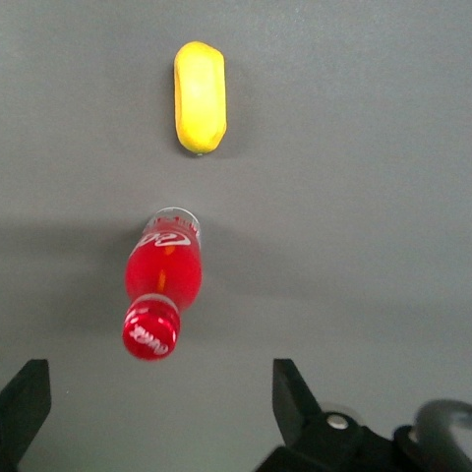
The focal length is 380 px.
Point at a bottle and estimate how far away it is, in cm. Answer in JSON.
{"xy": [163, 269], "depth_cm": 22.4}
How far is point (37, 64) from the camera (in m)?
0.322
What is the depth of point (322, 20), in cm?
30.7
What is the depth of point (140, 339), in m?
0.180
